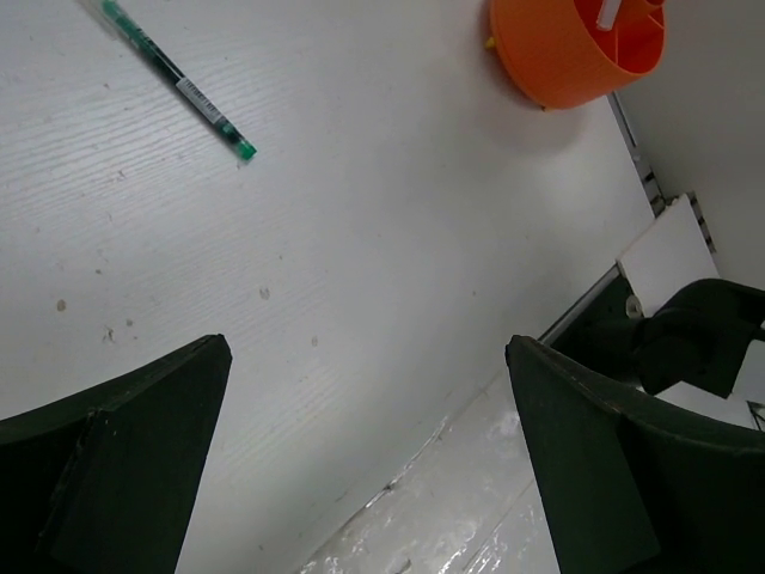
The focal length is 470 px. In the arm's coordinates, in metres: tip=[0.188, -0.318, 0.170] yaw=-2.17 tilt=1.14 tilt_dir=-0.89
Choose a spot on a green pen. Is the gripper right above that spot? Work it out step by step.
Green pen: pixel (179, 81)
Where the gripper would land: (238, 359)
Gap right in the image ~ -0.046 m
Gap up in the image ~ 0.162 m
Image right, in the arm's axes = (cos(yaw), sin(yaw)) = (cos(-2.17), sin(-2.17)) = (-0.564, -0.826)
Image up, in the arm's axes = (-sin(yaw), cos(yaw)) = (0.826, -0.564)
Move = gap right * image right + gap up * image up = -0.046 * (-0.564, -0.826) + 0.162 * (0.826, -0.564) = (0.160, -0.053) m
New position = tip + move = (0.188, -0.318) + (0.160, -0.053) = (0.348, -0.371) m
Distance to move = sqrt(0.160**2 + (-0.053)**2) = 0.169 m
Lined up (within 0.02 m)? 0.169 >= 0.02, so no
